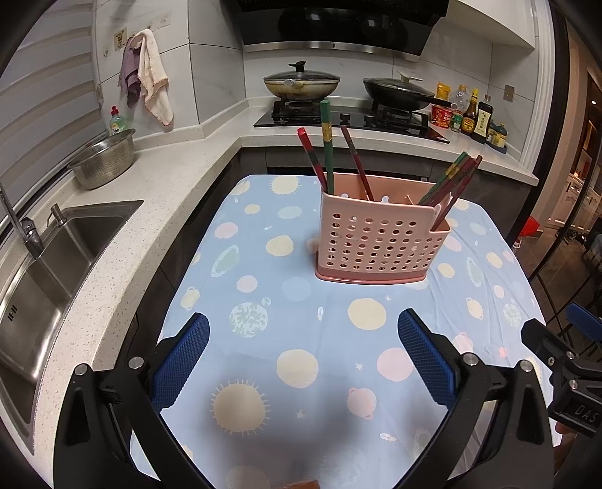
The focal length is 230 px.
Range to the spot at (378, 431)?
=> 183mm
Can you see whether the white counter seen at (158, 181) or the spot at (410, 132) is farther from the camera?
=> the spot at (410, 132)
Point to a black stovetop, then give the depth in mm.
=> (350, 119), 794mm
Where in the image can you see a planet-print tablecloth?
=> (301, 339)
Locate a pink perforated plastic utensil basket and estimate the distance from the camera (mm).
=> (380, 245), 282mm
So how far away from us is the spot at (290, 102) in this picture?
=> 867mm
